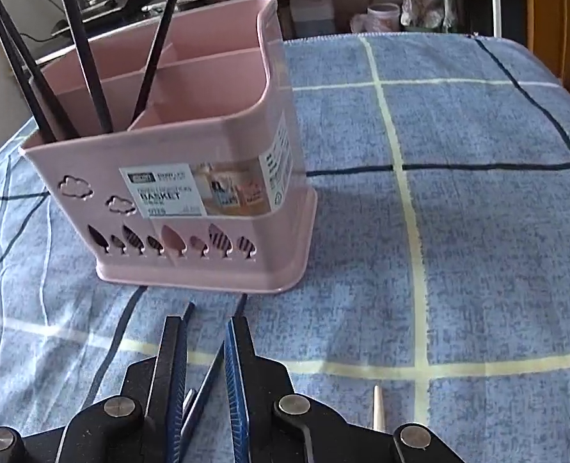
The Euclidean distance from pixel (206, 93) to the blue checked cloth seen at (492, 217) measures 18.7 cm.
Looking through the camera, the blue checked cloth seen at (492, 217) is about 22.8 cm away.
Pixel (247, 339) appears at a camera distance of 10.6 cm.
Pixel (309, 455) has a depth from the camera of 6.5 cm.
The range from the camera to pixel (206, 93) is 19.0 cm.
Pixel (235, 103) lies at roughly 19.1 cm from the camera.
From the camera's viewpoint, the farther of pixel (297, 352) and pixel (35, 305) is pixel (35, 305).
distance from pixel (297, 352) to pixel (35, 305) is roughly 18.8 cm
